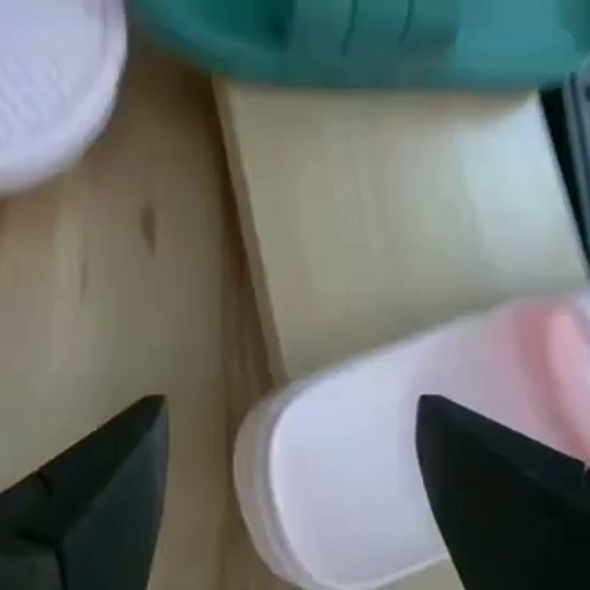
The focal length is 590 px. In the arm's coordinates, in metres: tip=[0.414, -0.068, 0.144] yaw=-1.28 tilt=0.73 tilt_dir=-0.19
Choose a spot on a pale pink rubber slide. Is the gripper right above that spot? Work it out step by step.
Pale pink rubber slide: pixel (580, 366)
Where the gripper would land: (141, 453)
Offset right in the image ≈ 0.148 m
Offset up in the image ≈ 0.032 m
Image right, in the arm's axes = (cos(yaw), sin(yaw)) = (cos(-1.28), sin(-1.28)) = (0.287, -0.958)
Image up, in the arm's axes = (-sin(yaw), cos(yaw)) = (0.958, 0.287)
Move = offset right * image right + offset up * image up = 0.148 * (0.287, -0.958) + 0.032 * (0.958, 0.287) = (0.073, -0.133) m
Target = tip + move = (0.414, -0.068) + (0.073, -0.133) = (0.487, -0.201) m
Distance to move = sqrt(0.073^2 + (-0.133)^2) = 0.152 m
Lined up (within 0.02 m)? 0.152 >= 0.02, so no
